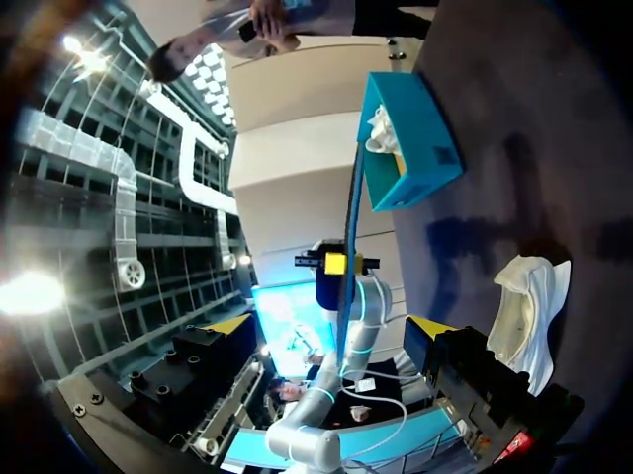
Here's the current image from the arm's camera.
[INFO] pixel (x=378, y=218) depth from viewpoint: 1.9 m
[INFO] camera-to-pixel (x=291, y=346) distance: 1.8 m
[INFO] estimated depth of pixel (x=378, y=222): 2.0 m
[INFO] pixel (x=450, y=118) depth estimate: 0.3 m
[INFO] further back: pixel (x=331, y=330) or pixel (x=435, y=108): Pixel (x=331, y=330)
